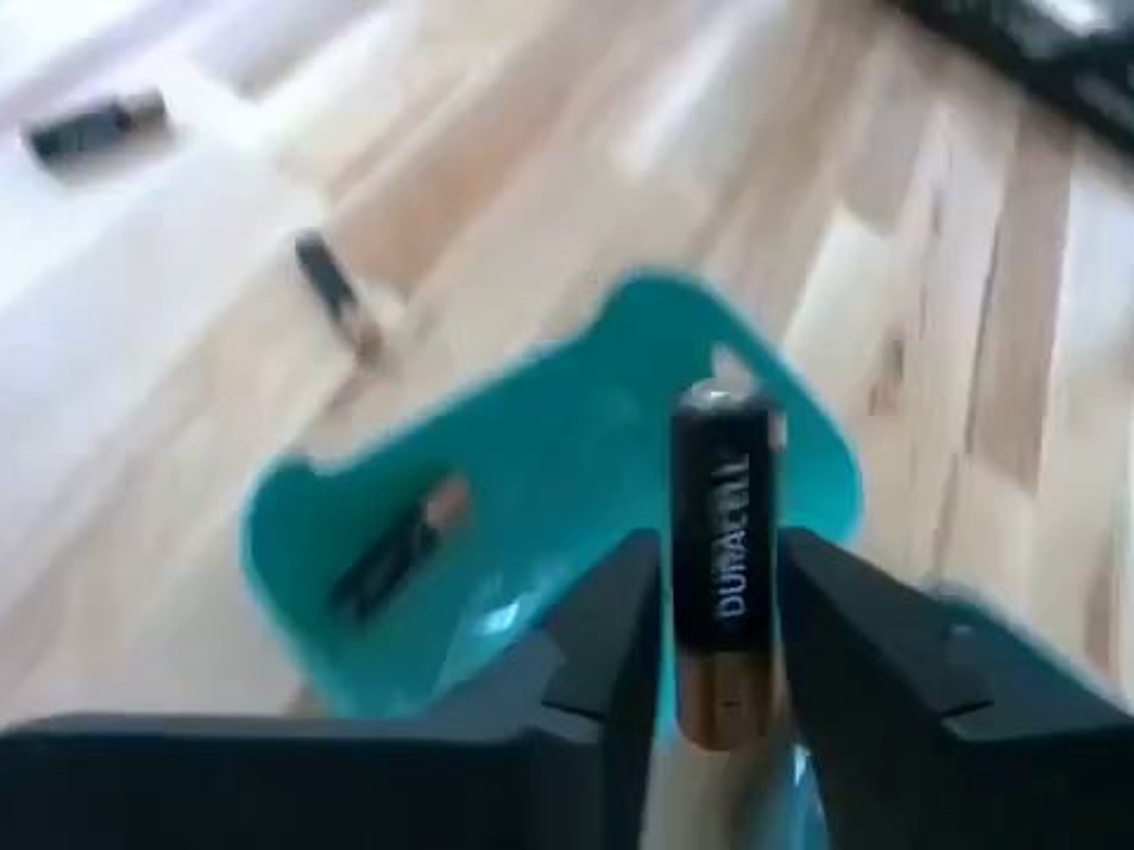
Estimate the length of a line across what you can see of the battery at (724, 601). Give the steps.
Physical size ≈ 5.0 cm
Opposite edges: (724, 388), (724, 749)
Size in the image = 749 - 388 = 361 px
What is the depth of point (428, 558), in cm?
22.8
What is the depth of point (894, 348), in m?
0.348
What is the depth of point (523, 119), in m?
0.332
